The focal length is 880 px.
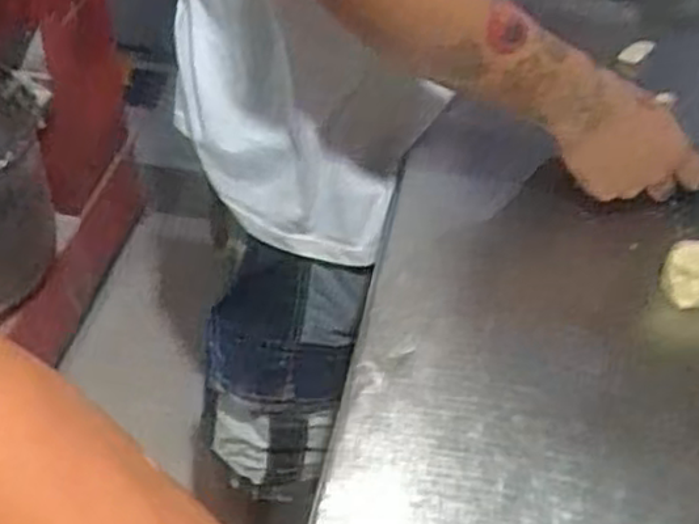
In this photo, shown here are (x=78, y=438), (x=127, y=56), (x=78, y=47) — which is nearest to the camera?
(x=78, y=438)

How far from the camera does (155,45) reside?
2163 mm

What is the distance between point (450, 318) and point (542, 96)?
0.169m

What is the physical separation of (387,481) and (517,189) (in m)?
0.314

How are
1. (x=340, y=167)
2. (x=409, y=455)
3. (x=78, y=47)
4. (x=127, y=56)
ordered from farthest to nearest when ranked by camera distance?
(x=127, y=56)
(x=78, y=47)
(x=340, y=167)
(x=409, y=455)

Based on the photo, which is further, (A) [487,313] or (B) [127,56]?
(B) [127,56]

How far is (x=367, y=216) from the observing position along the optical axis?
2.531 ft

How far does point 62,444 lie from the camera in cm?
27.3

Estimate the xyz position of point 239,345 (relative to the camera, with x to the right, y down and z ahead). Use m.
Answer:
(-0.113, 0.085, 0.906)

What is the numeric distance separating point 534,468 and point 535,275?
0.579 ft

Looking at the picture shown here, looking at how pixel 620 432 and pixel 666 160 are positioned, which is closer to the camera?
pixel 620 432

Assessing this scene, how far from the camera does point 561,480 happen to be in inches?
20.56

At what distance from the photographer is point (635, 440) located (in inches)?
21.47

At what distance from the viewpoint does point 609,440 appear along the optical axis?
1.784 ft

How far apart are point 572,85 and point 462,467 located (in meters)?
0.277

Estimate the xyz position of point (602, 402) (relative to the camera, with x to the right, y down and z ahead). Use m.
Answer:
(0.163, 0.091, 0.567)

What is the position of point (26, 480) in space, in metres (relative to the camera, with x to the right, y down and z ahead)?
(-0.096, 0.065, 0.265)

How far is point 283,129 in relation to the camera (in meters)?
0.752

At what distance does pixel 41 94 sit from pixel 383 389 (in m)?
1.026

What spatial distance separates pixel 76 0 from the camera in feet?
4.747

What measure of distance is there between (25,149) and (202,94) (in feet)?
1.910

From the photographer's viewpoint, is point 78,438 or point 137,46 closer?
point 78,438

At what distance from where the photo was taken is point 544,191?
73.3 cm
